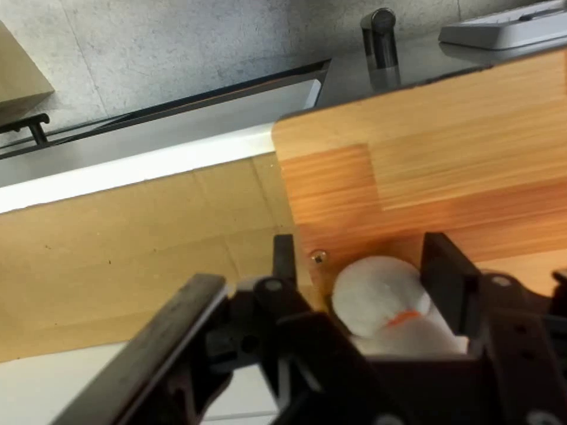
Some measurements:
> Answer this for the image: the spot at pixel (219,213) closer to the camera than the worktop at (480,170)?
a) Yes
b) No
b
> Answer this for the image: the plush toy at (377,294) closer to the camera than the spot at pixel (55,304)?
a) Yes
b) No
a
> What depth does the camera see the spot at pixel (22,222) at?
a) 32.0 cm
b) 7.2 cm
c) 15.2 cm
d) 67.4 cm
a
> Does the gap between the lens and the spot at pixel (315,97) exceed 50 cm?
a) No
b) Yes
a
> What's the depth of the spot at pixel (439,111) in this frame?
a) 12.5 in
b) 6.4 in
b
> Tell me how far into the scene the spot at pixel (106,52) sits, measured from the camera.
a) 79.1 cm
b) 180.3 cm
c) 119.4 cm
a
